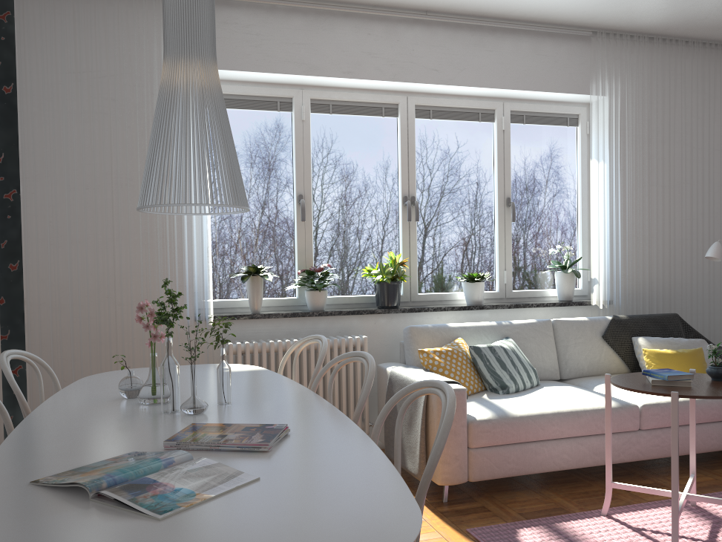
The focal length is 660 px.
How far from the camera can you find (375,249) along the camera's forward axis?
15.2 ft

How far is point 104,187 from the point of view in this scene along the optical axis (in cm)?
382

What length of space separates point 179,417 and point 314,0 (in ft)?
10.2

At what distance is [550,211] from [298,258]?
201 centimetres

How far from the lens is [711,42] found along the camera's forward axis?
5104 mm

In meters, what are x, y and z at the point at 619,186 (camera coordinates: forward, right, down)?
(4.88, 1.91, -0.62)

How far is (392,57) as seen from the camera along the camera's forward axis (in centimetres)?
441

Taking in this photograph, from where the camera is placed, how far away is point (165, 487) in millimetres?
1281

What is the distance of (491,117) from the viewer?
4.90 metres

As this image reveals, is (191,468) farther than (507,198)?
No

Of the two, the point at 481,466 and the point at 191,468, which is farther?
the point at 481,466

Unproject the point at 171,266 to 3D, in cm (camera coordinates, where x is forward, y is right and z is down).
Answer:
(390, -113, -3)

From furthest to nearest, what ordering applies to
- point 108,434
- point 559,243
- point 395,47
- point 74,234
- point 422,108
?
point 559,243 > point 422,108 > point 395,47 > point 74,234 > point 108,434

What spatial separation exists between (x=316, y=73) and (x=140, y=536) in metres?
3.60

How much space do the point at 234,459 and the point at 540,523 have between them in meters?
2.03

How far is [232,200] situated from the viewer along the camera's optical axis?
1675 mm

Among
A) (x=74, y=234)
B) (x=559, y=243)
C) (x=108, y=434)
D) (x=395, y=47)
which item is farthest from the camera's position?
(x=559, y=243)

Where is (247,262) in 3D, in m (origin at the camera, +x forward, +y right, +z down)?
(4.38, -0.76, -0.06)

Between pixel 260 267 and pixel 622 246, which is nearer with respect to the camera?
pixel 260 267

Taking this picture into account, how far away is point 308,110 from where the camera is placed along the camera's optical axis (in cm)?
446

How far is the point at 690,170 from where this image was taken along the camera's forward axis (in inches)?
198

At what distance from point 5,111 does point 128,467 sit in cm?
310

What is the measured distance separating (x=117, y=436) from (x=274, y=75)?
2.99 metres
